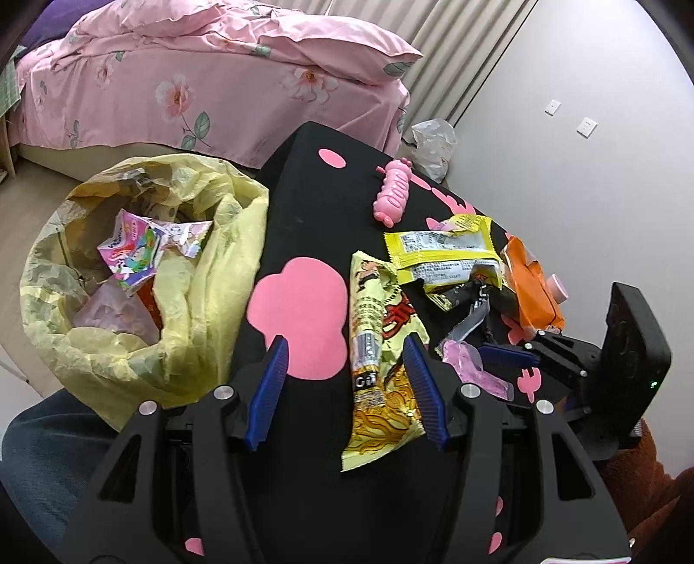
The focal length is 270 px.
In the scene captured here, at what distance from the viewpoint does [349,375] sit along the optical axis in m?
0.155

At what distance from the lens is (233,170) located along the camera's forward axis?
0.778ft

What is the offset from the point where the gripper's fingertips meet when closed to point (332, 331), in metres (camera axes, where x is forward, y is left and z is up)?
(0.038, 0.007, 0.000)

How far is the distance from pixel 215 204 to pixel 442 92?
7.409 ft

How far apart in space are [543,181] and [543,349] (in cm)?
107.4

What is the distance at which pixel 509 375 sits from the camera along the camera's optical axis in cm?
23.3

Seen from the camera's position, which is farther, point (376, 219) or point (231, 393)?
point (376, 219)

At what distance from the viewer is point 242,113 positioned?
17.84 inches

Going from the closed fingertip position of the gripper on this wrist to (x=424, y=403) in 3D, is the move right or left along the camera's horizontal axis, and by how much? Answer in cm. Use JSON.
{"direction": "right", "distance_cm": 2.9}

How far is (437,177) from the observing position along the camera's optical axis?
5.652 ft

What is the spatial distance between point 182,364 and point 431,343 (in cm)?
18.5

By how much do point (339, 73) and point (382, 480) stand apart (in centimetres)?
56.1

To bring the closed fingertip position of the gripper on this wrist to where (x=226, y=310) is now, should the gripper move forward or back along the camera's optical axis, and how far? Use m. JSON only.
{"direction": "forward", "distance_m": 0.025}

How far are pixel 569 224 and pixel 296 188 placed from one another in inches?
38.30

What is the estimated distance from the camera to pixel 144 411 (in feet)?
0.188

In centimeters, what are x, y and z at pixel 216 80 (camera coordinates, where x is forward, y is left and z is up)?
(39.2, 26.5, 40.7)

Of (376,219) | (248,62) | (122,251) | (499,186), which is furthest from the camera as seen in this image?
(499,186)

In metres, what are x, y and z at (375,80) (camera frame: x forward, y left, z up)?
(0.391, -0.058, 0.361)

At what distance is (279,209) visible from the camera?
218mm

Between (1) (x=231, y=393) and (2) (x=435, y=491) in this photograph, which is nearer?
(1) (x=231, y=393)

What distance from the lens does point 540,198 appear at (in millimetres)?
863

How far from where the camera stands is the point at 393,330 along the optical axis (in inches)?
6.73

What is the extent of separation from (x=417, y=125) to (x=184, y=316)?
195.5 cm

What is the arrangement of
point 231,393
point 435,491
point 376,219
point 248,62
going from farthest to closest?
point 248,62, point 376,219, point 435,491, point 231,393

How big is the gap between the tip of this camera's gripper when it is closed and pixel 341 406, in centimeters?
4.1

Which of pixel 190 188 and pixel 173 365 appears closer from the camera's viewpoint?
pixel 173 365

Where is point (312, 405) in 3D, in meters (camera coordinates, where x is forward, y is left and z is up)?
(0.133, 0.017, -0.070)
